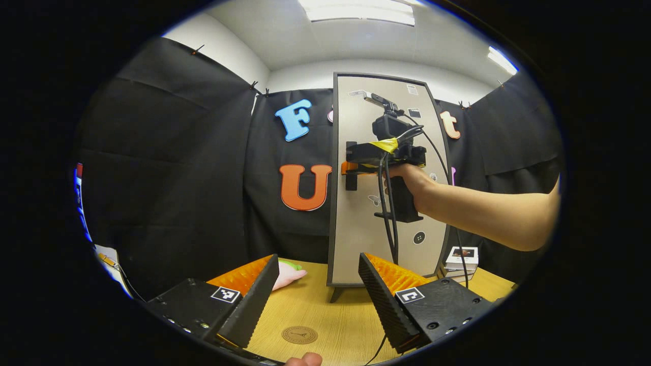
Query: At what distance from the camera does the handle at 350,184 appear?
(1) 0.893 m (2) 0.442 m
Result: 2
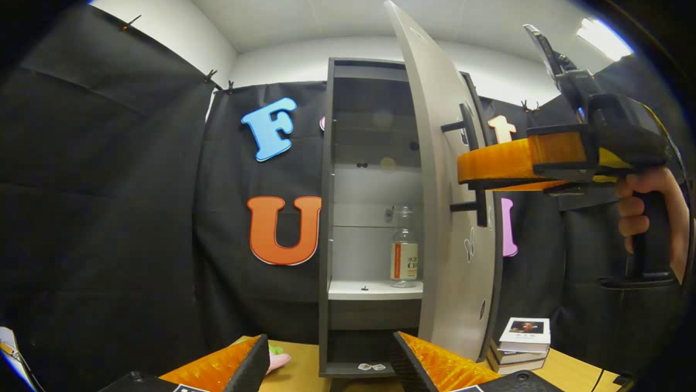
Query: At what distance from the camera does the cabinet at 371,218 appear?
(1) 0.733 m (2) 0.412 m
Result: 1
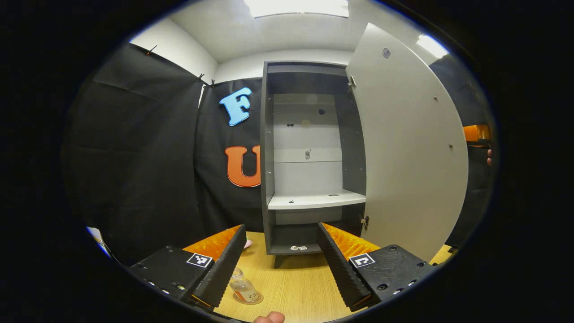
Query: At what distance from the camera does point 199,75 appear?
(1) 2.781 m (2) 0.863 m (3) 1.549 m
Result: 2
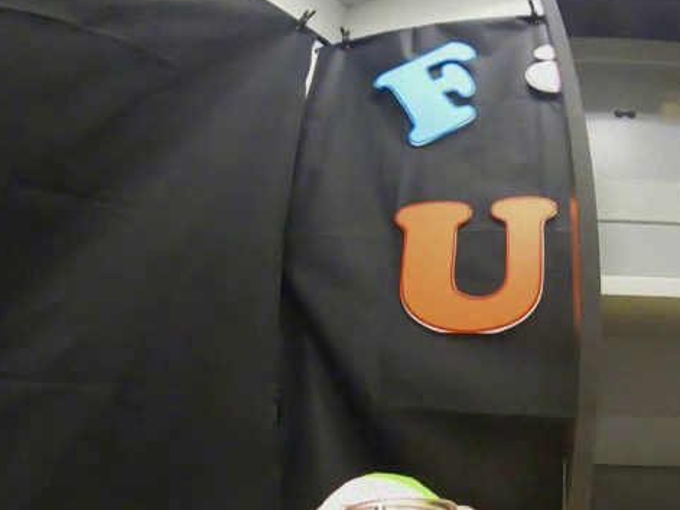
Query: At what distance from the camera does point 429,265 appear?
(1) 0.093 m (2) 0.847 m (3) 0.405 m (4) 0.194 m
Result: 2
